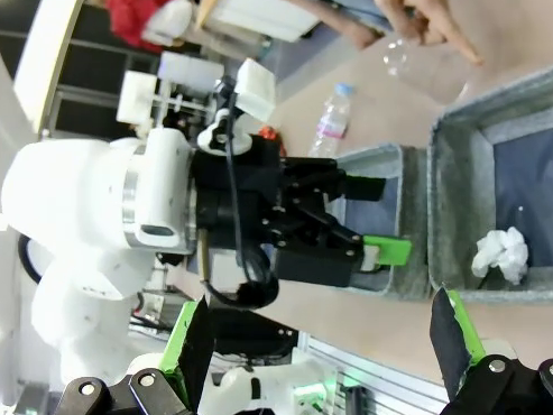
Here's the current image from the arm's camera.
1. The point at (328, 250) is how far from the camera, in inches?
12.3in
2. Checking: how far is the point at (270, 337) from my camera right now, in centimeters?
218.6cm
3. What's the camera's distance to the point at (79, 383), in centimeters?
10.9cm
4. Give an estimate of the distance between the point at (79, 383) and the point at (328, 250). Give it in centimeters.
22.7cm
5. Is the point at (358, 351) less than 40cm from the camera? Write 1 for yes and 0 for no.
0
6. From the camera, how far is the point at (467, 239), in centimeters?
48.3cm
